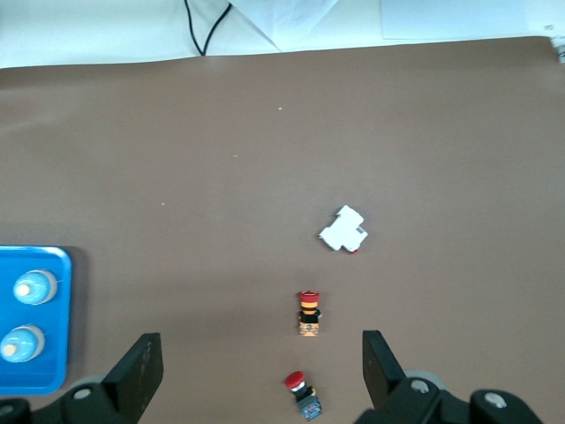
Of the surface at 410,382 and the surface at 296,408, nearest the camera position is the surface at 410,382.
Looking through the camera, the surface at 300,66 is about 67.8cm away.
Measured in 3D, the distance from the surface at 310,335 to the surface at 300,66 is 52.0cm.
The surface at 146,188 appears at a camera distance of 66.0cm.
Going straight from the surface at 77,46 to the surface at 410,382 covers 82.8cm.
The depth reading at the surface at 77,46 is 67.9cm.
